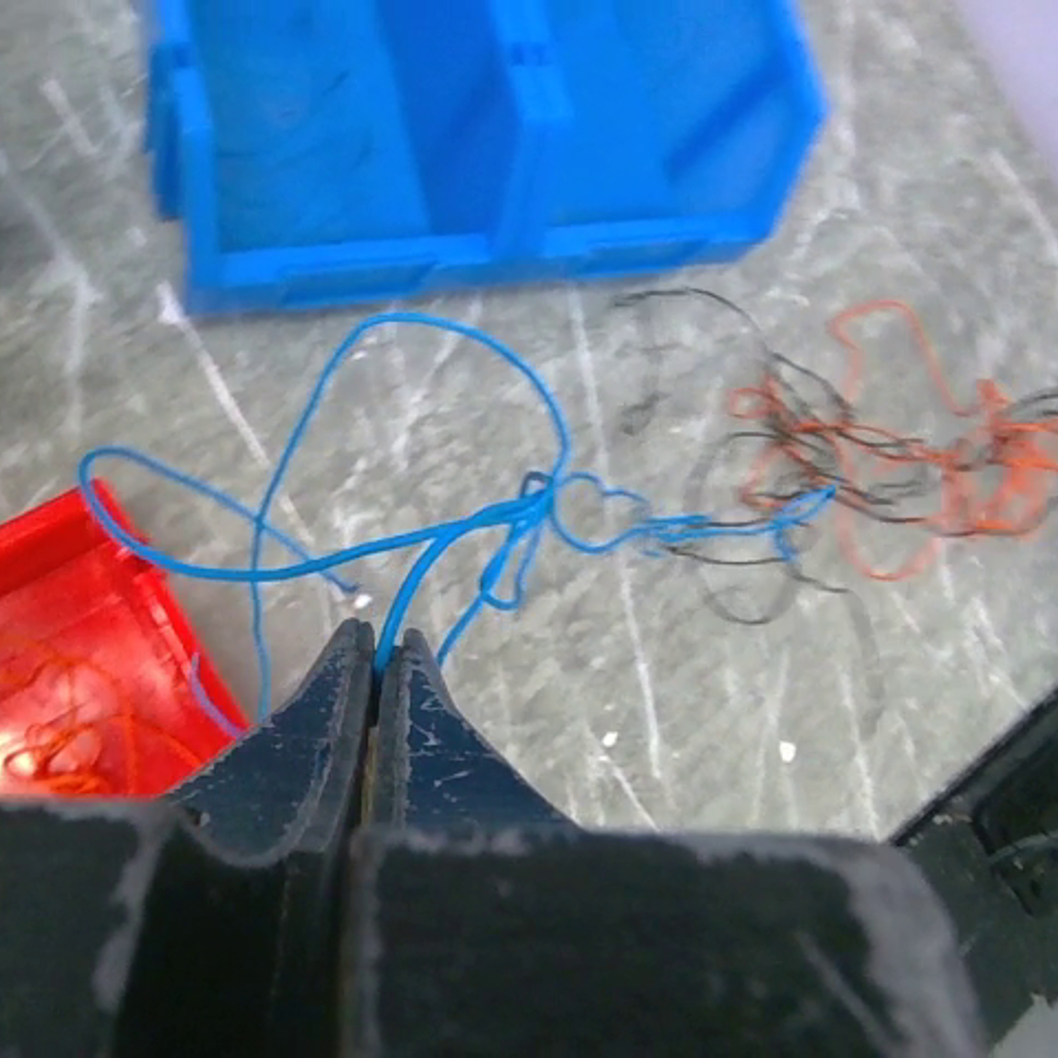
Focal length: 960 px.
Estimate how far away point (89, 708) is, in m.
0.399
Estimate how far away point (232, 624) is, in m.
0.427
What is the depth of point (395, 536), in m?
0.458
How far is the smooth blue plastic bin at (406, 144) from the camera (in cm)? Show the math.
True size ≈ 30.8 cm
Edge pixels: (153, 156), (803, 156)
Size in the image = 803 - 153 = 650 px
Distance from the camera = focal length · true size / size in the image = 960 · 30.8 / 650 = 45.5 cm
